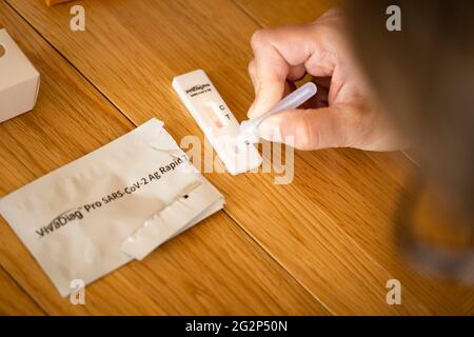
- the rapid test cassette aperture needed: 1.9 cm
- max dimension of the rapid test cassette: 6.4 cm
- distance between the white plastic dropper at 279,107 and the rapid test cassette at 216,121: 3.9 cm
